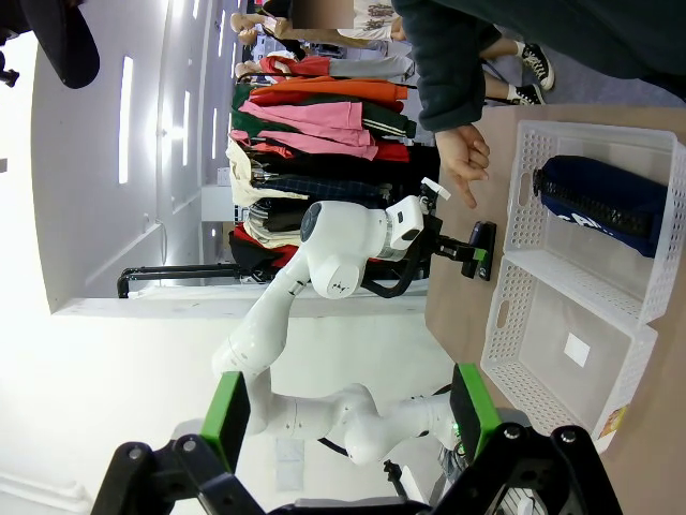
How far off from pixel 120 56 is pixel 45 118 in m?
1.125

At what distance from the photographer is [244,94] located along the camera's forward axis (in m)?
1.889

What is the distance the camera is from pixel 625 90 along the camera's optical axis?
3.628 feet

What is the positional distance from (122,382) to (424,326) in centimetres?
180.5

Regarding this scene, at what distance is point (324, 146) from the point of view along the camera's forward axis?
5.734 ft

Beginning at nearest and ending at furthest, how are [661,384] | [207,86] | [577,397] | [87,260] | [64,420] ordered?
[661,384]
[577,397]
[64,420]
[87,260]
[207,86]

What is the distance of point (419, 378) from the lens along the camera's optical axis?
228.2 centimetres

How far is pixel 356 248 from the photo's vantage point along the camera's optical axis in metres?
0.627

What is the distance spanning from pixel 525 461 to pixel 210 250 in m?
6.227

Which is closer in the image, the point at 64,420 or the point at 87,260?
the point at 64,420

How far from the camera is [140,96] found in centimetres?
296.2

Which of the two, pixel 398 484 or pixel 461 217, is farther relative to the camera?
pixel 398 484

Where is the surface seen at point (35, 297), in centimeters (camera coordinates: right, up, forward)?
(-178.3, -19.8, 174.3)

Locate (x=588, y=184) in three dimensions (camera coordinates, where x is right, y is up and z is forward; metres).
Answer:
(0.292, 0.095, 0.394)

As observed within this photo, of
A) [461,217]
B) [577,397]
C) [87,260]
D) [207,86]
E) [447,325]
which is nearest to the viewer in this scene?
[577,397]

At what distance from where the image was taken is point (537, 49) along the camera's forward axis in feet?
4.975

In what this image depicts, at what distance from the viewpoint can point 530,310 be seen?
62.0 centimetres

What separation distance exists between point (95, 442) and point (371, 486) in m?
1.898

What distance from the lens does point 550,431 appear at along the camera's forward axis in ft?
1.547

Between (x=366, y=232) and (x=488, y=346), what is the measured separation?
0.291 metres

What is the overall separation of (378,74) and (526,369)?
1.940 metres

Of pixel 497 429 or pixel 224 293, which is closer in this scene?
pixel 497 429

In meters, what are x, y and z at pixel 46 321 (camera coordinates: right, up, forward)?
(-1.741, -0.339, 1.788)
